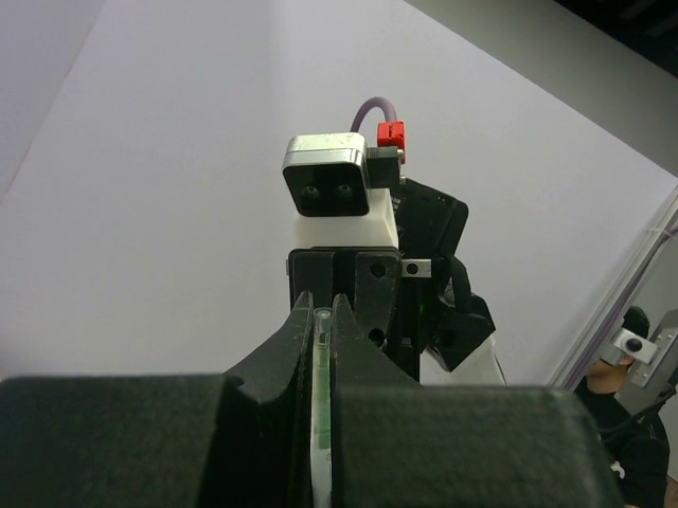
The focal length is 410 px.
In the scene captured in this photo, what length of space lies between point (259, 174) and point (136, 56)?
11.75 inches

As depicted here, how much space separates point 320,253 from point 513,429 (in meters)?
0.184

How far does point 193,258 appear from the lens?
758 millimetres

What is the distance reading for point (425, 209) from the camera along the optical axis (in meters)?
0.288

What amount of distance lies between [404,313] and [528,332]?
23.70 inches

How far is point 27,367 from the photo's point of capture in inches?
30.97

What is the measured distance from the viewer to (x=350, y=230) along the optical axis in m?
0.234

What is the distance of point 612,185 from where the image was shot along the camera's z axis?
2.332 ft

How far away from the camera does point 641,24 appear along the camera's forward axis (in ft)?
6.849

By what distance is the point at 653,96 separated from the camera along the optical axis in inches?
82.61

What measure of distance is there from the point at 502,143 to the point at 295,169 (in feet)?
1.969

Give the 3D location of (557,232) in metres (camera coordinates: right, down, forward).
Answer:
(0.374, -0.044, 0.723)

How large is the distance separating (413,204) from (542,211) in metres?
0.528

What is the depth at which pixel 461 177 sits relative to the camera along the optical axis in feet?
2.359

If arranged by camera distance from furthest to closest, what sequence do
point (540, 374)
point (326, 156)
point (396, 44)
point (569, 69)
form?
point (569, 69) > point (540, 374) > point (396, 44) > point (326, 156)

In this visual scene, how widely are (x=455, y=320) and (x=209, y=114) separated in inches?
23.66

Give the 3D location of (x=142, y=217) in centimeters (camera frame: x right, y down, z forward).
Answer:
(-37.3, -7.3, 75.4)

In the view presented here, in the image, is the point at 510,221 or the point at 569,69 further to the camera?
the point at 569,69

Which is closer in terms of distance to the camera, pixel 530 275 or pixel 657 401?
pixel 657 401

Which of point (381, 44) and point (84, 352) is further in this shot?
point (84, 352)

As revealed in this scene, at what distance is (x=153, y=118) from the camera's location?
733 mm

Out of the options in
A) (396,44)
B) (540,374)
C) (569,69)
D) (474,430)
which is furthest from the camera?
(569,69)

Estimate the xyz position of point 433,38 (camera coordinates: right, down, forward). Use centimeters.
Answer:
(14.9, -37.1, 69.5)
